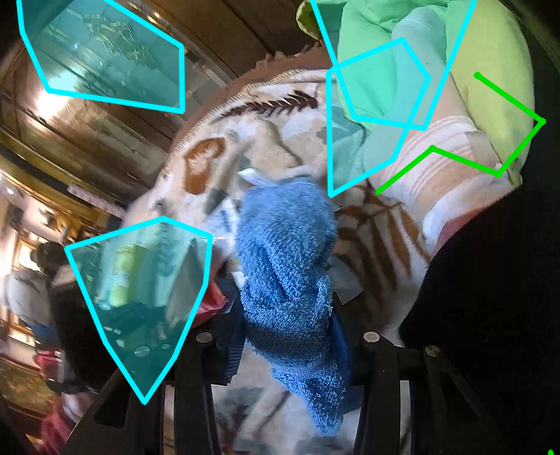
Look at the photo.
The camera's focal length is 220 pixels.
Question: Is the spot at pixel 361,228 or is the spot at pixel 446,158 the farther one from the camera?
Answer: The spot at pixel 361,228 is the farther one.

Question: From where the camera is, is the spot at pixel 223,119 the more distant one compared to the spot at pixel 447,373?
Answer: yes

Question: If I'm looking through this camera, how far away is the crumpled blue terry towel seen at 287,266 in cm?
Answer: Approximately 9.6 centimetres.

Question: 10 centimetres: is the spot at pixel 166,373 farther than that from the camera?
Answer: no

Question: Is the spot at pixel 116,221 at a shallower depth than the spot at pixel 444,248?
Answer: no

